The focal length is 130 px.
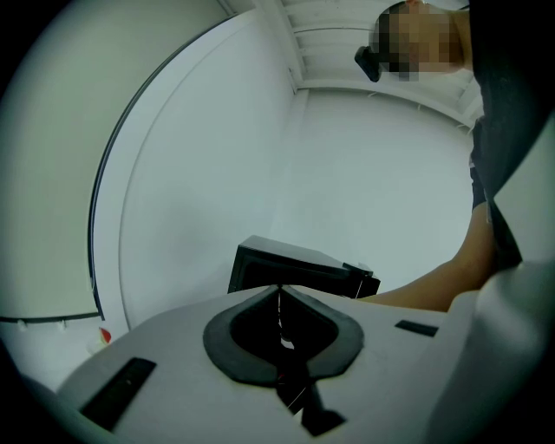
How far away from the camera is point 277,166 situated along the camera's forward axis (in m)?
1.129

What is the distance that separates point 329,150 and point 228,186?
3.018 ft

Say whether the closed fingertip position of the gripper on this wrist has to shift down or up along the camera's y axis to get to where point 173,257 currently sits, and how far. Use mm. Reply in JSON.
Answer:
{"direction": "down", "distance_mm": 112}

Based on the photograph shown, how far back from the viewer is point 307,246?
1.015m

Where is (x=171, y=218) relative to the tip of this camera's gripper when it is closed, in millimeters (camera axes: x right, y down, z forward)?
(-453, -63, 348)

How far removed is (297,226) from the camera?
1057 millimetres

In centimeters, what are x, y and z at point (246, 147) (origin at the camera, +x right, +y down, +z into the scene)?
(-20.1, -47.4, 76.6)

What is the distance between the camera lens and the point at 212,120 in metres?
0.508

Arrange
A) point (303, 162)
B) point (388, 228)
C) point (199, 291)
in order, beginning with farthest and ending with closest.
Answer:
1. point (303, 162)
2. point (388, 228)
3. point (199, 291)

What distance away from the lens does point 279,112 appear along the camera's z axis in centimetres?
101.7

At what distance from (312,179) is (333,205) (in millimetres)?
288

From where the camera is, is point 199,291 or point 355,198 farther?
point 355,198

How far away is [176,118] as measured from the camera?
359mm

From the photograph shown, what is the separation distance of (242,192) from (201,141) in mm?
393

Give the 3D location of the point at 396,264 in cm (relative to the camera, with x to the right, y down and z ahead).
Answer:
(91.2, 33.7, 77.4)

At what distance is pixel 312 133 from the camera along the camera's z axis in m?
1.108

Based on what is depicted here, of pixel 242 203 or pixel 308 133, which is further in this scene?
pixel 308 133

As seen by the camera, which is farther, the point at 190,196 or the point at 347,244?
the point at 347,244

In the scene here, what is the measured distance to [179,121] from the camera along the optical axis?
1.238 ft

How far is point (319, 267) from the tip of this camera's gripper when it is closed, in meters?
0.260

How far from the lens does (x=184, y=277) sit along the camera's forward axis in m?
0.539

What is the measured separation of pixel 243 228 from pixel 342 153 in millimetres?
1044

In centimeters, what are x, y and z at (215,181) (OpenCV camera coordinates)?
(-32.3, -20.5, 62.4)

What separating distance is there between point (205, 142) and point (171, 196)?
0.958 feet

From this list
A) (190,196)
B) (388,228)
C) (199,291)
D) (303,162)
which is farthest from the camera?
(303,162)

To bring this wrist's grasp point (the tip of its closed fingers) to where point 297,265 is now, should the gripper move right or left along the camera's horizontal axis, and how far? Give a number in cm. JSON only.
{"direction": "right", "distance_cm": 4.2}

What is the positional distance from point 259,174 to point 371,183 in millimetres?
896
